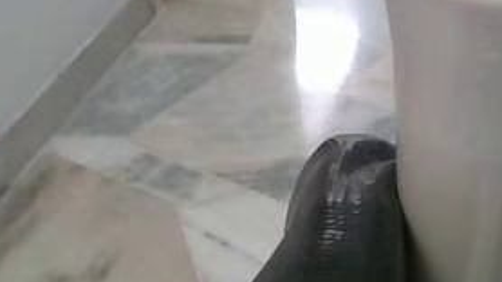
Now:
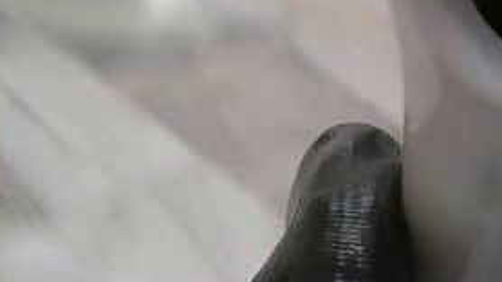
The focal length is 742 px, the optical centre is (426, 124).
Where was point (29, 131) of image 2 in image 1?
[233, 260]
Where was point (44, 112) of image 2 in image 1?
[241, 242]
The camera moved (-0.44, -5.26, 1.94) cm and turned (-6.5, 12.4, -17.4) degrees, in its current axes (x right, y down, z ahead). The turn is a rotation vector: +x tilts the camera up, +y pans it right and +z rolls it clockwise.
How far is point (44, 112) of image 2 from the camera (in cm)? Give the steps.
In image 1: (241, 242)
Lens distortion: small
Corrected for the turn = (241, 242) rotated by (6.5, -12.4, 17.4) degrees = (45, 73)
Shift in y = 73 − 112 = -39 px
Pixels from centre = 73 − 124 = -51 px
Depth = (focal length × move down − pixels from centre × move ahead) / shift = (742 × (-5.26) − (-51) × 1.94) / (-39) = (-3902.92 − (-98.94)) / (-39) = -3803.98 / (-39) = 97.5 cm
